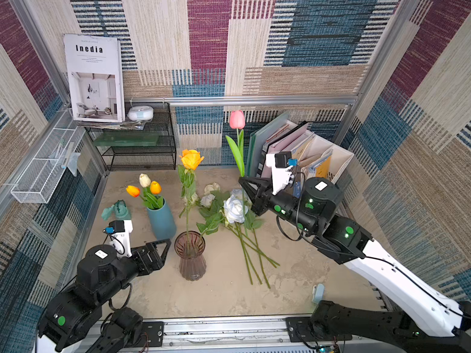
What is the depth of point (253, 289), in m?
0.844
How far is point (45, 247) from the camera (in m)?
0.814
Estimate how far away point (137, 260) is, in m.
0.540
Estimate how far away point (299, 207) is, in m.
0.457
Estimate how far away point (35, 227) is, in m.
0.765
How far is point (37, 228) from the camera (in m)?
0.774
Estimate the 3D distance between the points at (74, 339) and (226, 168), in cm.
100.7
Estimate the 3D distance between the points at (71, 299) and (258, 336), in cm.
59.6
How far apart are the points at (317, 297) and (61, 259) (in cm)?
96.1
